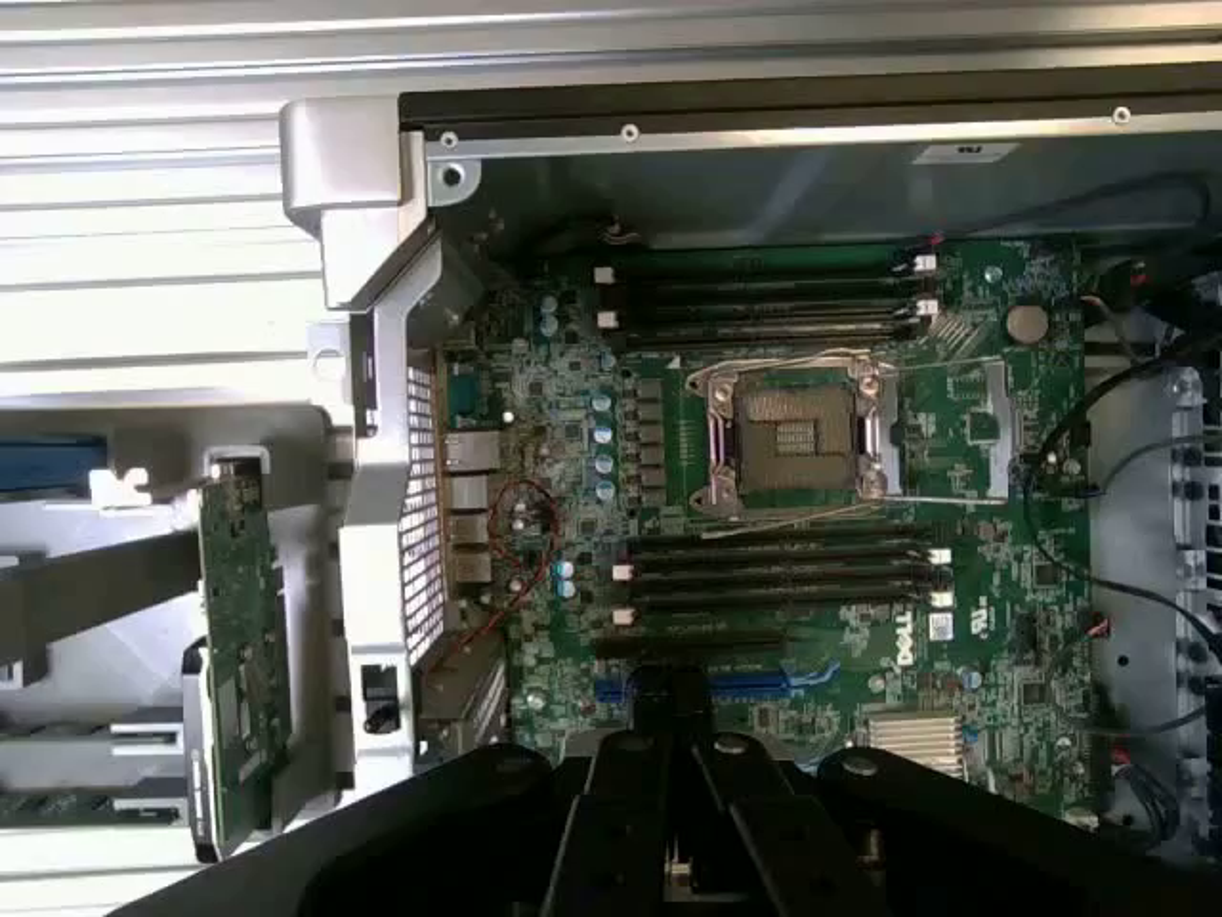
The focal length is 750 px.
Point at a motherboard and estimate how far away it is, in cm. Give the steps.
Pixel: (736, 463)
Opposite edges: (759, 251), (769, 737)
Span in the image = √((769 - 759)² + (737 - 251)²) = 486 px
Physical span ≈ 23.2 cm
Distance = focal length × physical span / span in the image = 750 × 23.2 / 486 = 35.8 cm
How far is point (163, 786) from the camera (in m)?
0.362
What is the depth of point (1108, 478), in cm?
35.6
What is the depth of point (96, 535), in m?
0.368
